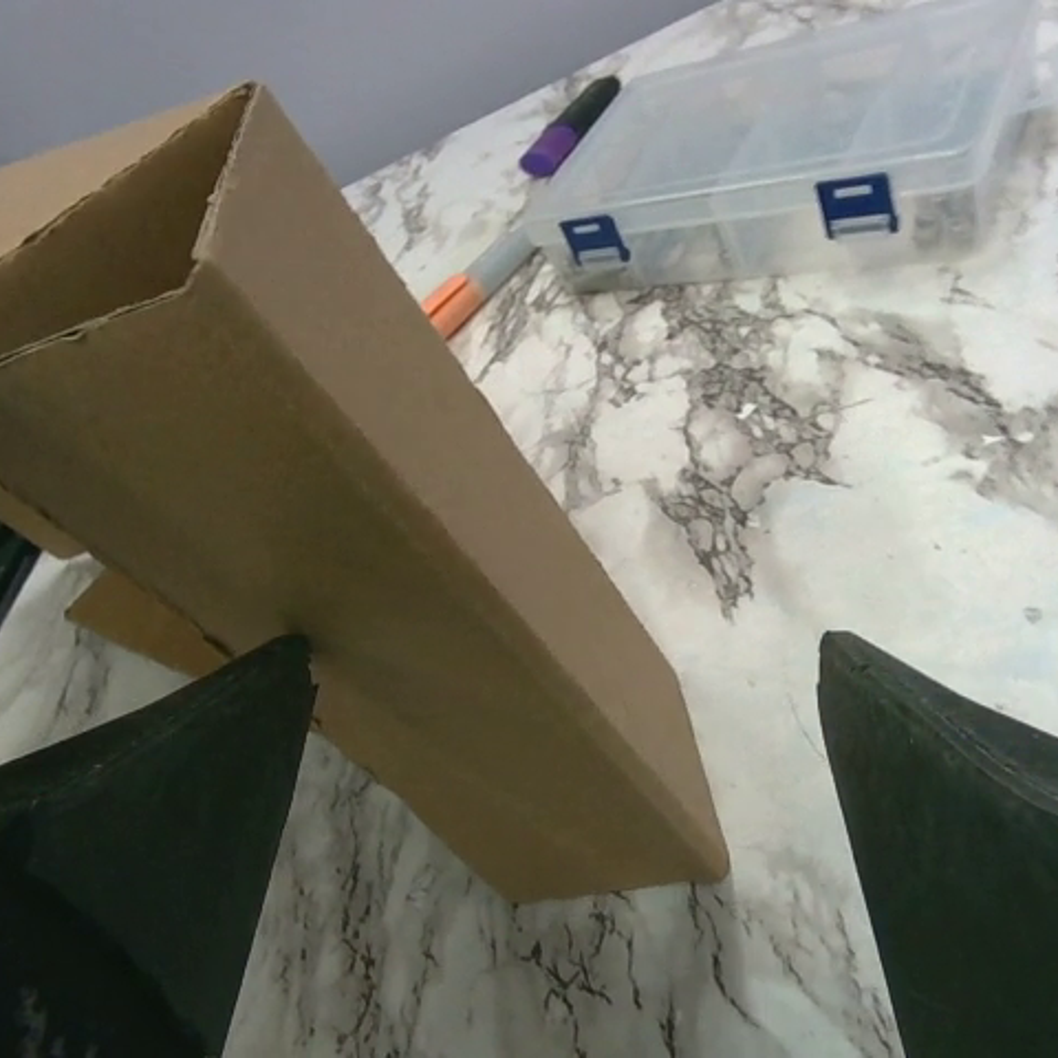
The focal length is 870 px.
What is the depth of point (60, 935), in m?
0.079
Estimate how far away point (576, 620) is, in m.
0.176
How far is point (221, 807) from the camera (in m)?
0.111
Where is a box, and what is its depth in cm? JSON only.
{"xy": [849, 144], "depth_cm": 32.3}
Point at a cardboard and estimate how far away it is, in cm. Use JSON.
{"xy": [170, 342], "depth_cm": 10.0}
